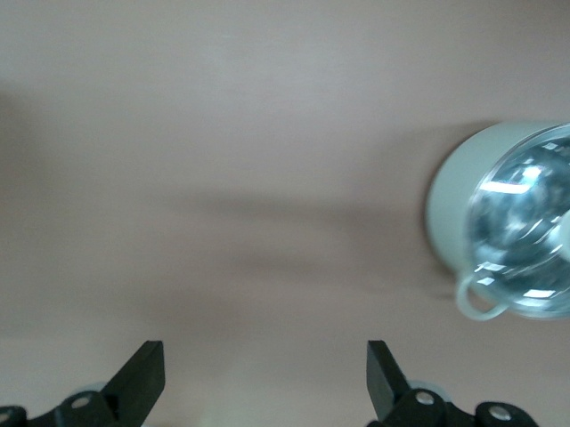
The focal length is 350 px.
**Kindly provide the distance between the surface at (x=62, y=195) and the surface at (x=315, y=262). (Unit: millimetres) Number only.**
406

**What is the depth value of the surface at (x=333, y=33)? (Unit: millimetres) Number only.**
466

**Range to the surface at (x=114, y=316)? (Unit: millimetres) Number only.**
581

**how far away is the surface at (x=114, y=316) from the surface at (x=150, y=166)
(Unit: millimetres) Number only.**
268

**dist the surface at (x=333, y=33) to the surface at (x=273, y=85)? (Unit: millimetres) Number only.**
106

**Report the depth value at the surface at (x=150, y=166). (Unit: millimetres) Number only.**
513

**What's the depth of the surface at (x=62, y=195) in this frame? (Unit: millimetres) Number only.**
524

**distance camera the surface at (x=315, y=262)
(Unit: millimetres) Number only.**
559

